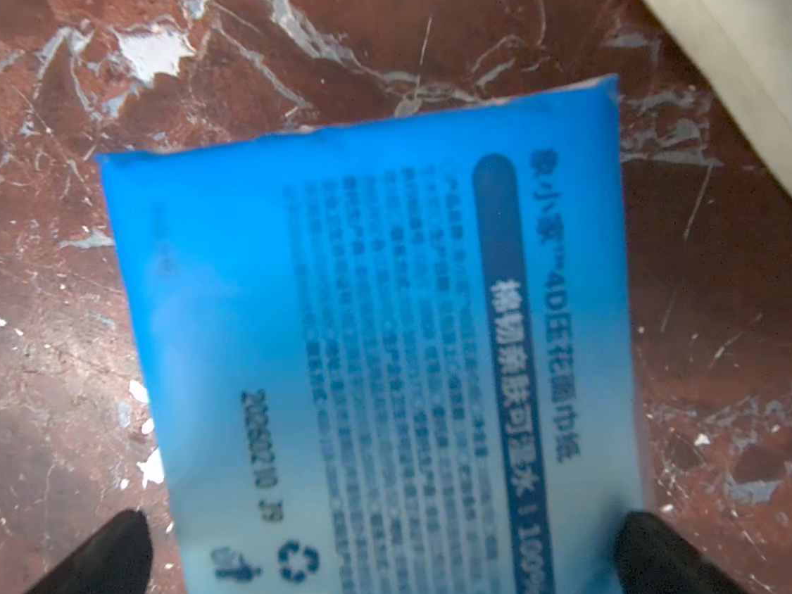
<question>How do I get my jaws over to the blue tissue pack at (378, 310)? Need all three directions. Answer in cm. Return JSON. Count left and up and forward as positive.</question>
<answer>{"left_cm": 0.1, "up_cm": 4.6, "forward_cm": 0.4}</answer>
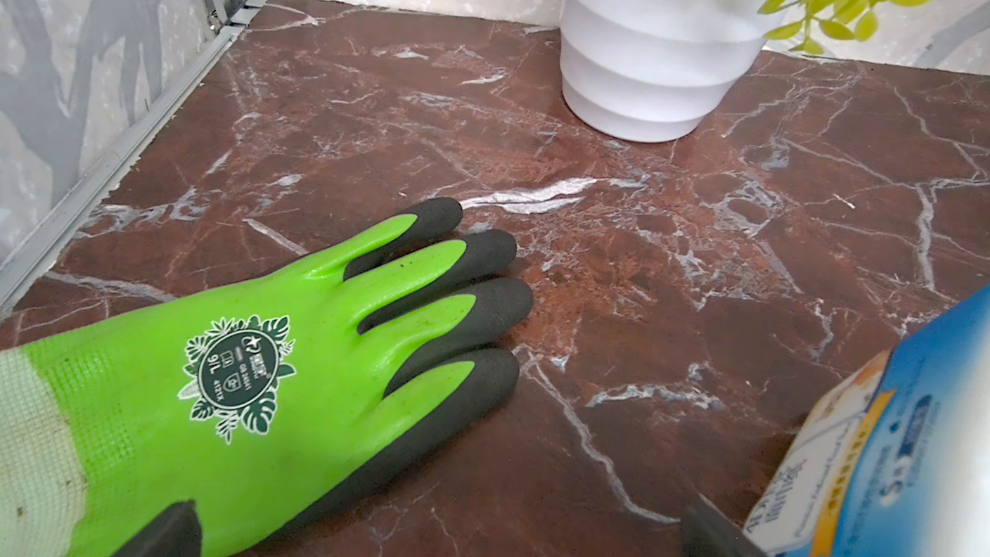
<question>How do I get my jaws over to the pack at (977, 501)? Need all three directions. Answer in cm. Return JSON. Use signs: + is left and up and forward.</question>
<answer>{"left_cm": -9.7, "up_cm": 1.3, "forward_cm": -0.4}</answer>
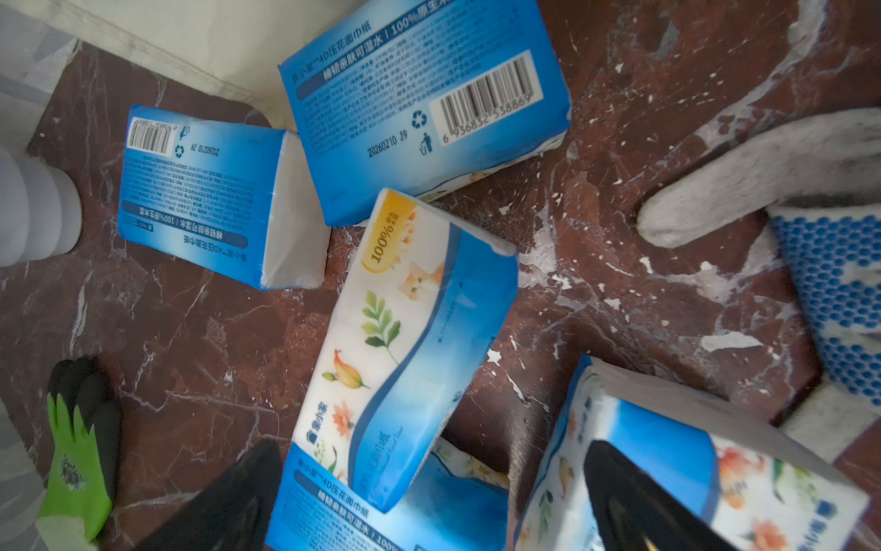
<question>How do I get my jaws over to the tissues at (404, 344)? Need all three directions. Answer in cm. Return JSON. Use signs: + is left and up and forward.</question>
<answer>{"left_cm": 1.2, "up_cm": 0.1, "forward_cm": 4.8}</answer>
